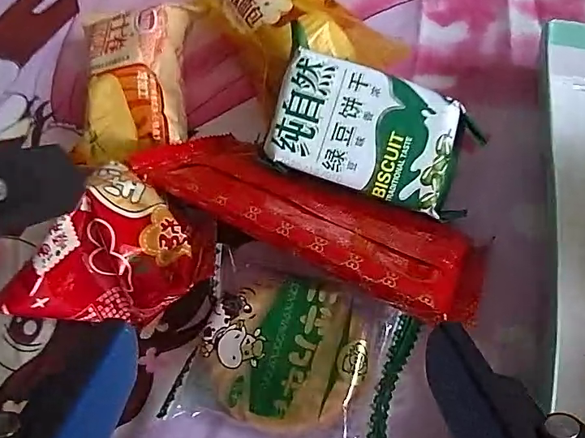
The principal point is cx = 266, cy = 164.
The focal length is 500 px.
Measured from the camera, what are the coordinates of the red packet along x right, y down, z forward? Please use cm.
(-5.2, 2.1, 14.7)
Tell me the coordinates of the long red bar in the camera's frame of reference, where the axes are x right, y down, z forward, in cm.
(1.7, 1.3, 14.7)
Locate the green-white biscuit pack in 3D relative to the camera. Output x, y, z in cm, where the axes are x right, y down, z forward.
(3.0, -2.0, 16.5)
